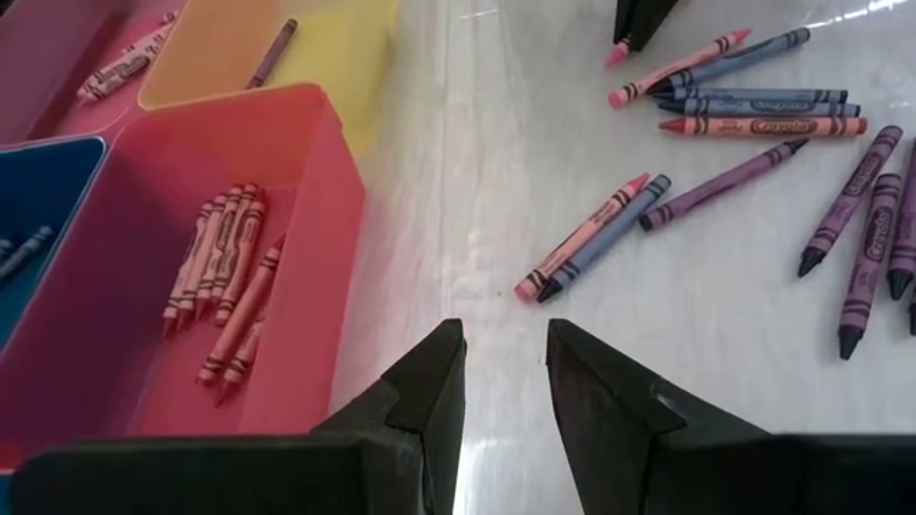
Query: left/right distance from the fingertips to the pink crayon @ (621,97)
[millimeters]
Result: 82 mm to the right
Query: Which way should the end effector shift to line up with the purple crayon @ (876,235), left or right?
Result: Right
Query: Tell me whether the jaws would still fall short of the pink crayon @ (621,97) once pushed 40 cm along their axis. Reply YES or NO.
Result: NO
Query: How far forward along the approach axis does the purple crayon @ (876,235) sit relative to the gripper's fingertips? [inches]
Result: 3.6 in
